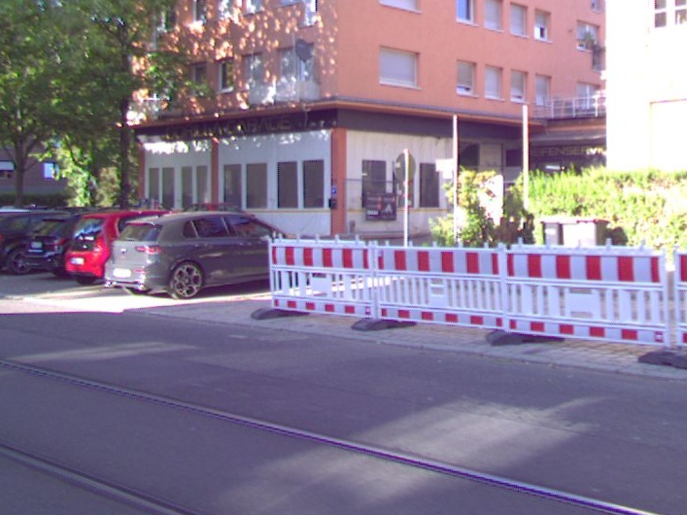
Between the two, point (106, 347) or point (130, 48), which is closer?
point (106, 347)

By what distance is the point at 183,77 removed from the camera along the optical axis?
36.4 metres

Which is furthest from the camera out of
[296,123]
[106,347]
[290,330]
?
[296,123]

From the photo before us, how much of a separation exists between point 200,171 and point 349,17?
14390mm

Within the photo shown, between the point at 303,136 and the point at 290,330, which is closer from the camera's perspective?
the point at 290,330

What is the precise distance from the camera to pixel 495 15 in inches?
1557

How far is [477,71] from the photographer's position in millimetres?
38421

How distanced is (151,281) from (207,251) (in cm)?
110

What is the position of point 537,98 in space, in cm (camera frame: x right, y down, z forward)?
(859, -682, 4172)

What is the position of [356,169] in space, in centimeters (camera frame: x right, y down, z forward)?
(49, -304, 3428)

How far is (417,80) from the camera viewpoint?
36065mm

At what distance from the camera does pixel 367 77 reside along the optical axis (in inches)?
1341

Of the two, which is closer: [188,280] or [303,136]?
[188,280]

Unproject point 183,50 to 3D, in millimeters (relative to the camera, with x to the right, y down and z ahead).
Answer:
(-5876, -7526, 36653)

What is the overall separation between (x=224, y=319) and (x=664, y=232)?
10.3m

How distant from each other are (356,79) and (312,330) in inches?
867

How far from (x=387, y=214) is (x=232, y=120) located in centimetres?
721

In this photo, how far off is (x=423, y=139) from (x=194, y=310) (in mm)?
22386

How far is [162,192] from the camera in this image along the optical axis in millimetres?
43128

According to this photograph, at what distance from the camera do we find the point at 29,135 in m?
44.3

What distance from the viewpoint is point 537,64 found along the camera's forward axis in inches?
1629

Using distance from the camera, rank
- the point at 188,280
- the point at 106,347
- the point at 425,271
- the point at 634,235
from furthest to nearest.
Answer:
the point at 634,235
the point at 188,280
the point at 425,271
the point at 106,347

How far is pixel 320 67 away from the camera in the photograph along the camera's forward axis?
33624 mm
